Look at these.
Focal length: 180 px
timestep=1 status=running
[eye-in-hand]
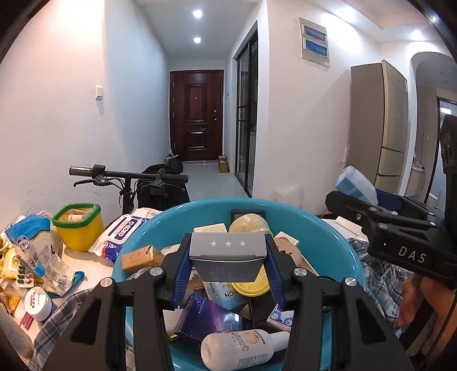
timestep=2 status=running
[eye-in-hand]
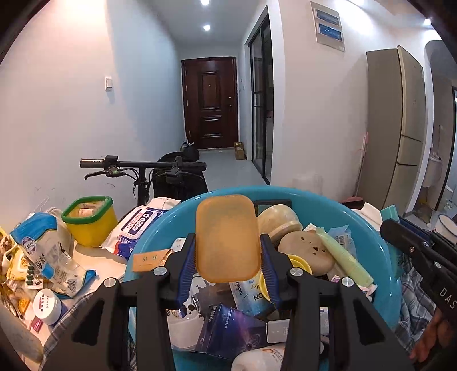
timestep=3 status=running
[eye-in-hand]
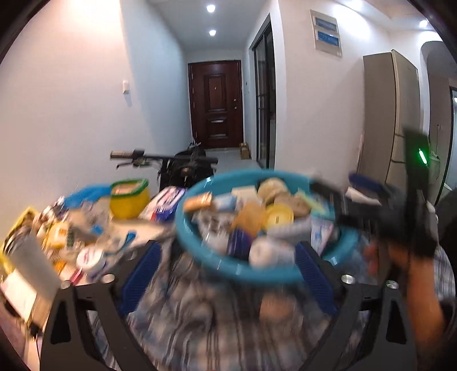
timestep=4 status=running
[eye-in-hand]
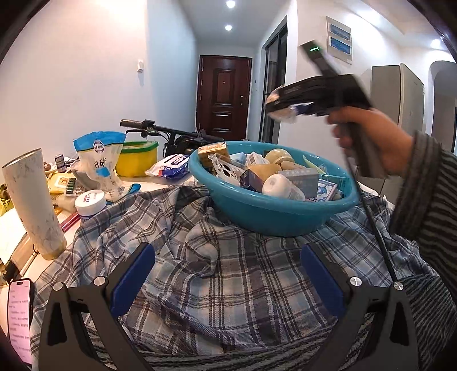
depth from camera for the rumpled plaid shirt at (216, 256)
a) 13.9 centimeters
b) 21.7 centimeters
b

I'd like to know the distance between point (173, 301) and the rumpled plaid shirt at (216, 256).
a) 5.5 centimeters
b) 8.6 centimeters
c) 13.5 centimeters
b

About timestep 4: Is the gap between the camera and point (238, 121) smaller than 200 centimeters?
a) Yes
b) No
b

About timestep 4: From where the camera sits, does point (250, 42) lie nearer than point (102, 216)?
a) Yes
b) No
b

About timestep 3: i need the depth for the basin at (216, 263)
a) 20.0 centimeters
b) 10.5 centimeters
a

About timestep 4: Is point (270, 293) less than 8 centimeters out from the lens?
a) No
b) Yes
a

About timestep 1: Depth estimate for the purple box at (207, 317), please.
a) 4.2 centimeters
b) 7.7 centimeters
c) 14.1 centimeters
c

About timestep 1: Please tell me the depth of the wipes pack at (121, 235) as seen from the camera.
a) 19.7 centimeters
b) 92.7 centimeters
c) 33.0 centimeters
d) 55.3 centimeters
c

